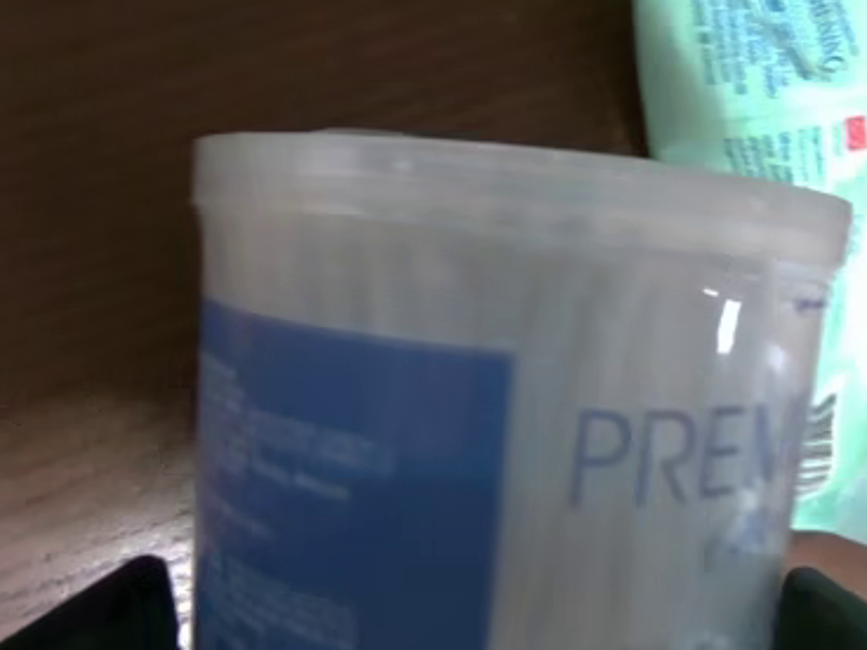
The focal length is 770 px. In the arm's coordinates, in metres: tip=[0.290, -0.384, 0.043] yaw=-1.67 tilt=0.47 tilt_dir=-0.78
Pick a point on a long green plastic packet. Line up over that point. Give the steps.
Long green plastic packet: at (825, 27)
Going straight down, the gripper lands at: (476, 607)
Gap right in the image ≈ 0.057 m
Gap up in the image ≈ 0.080 m
Image right, in the arm's axes = (cos(yaw), sin(yaw)) = (cos(-1.67), sin(-1.67)) = (-0.099, -0.995)
Image up, in the arm's axes = (-sin(yaw), cos(yaw)) = (0.995, -0.099)
Move = gap right * image right + gap up * image up = 0.057 * (-0.099, -0.995) + 0.080 * (0.995, -0.099) = (0.074, -0.065) m
Target = tip + move = (0.290, -0.384) + (0.074, -0.065) = (0.364, -0.449) m
Distance to move = sqrt(0.074^2 + (-0.065)^2) = 0.098 m
Lined up before the move (within 0.02 m)? 0.098 >= 0.02, so no
